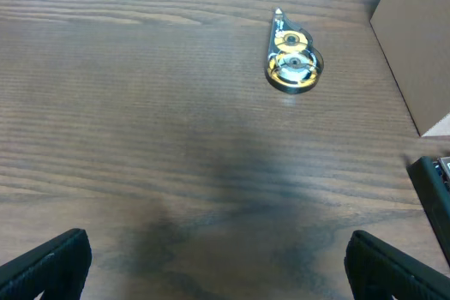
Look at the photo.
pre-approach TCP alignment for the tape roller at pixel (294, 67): Right 6.4 cm / up 3.0 cm.
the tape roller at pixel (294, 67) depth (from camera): 22.7 cm.
